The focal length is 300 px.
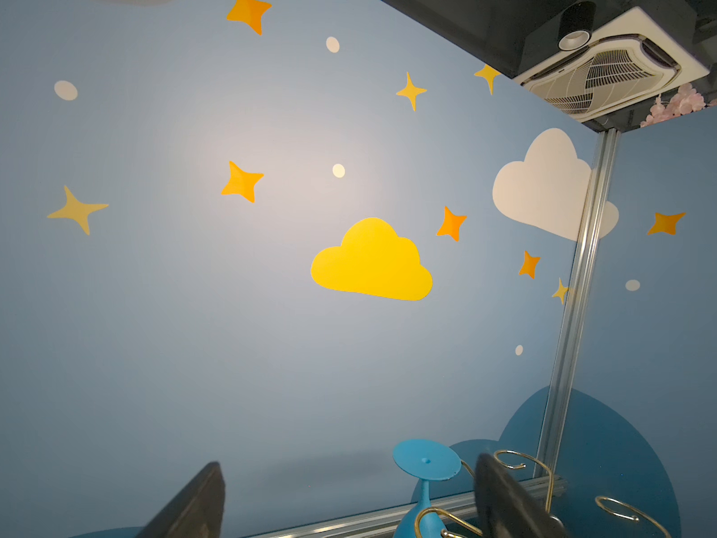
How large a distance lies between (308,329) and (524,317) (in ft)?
1.676

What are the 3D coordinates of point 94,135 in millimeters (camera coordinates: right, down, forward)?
(-311, -146, 356)

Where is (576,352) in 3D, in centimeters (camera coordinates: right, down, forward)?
(54.4, 19.7, 76.1)

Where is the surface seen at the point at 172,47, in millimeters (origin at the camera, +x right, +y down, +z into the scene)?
(-230, -254, 384)

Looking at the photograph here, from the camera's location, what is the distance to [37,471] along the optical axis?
1.135 ft

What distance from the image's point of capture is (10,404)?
1.091 ft

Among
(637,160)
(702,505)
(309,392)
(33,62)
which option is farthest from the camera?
(637,160)

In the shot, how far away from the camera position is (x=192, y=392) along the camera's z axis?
0.420 meters

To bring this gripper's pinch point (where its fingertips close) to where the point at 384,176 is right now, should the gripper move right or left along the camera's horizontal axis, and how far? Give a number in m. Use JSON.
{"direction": "right", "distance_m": 0.046}

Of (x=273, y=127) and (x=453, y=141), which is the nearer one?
(x=273, y=127)

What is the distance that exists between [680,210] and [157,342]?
987 millimetres

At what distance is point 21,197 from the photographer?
0.330 m

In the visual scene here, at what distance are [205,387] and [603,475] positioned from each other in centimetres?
87.5

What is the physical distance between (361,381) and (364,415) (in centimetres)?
6.6

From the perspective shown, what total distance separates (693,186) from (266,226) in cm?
83.4

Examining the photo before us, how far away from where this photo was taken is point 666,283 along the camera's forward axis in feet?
2.126

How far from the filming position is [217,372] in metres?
0.433

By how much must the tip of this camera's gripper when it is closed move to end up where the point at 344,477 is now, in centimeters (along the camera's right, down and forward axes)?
(-2.4, 31.1, 45.2)

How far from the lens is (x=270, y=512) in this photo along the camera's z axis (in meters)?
0.485

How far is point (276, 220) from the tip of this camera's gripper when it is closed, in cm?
40.3

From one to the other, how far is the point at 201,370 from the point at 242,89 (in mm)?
372

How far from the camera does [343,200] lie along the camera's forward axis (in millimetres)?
498

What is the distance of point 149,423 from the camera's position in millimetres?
398

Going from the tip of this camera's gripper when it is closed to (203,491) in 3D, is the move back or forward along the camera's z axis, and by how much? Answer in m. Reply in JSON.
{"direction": "back", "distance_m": 0.019}

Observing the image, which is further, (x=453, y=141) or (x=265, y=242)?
(x=453, y=141)

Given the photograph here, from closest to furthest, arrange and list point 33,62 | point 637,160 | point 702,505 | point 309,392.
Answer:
point 33,62 < point 309,392 < point 702,505 < point 637,160

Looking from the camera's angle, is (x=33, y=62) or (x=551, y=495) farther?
(x=551, y=495)
